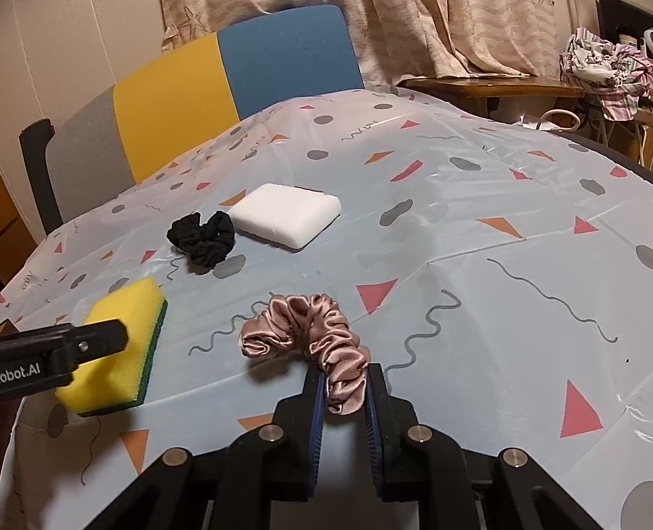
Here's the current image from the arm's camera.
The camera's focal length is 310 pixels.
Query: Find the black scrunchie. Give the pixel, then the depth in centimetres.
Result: <201, 235>, 25.1cm
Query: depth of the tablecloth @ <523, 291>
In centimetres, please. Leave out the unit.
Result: 15.4
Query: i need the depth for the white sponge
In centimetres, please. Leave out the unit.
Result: 25.7
